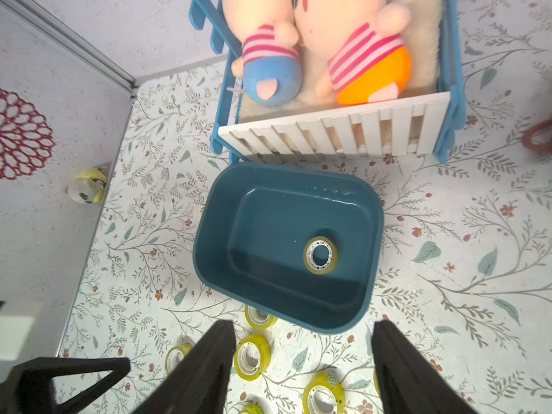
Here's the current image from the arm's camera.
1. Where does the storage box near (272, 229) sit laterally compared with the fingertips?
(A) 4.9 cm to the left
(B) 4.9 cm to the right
(A) 4.9 cm to the left
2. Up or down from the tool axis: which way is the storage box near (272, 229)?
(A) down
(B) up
(A) down
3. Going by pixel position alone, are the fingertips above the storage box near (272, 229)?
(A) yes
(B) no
(B) no
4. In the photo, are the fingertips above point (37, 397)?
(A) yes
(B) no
(A) yes
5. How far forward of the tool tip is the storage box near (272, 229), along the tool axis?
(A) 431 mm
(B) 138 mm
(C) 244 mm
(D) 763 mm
(C) 244 mm
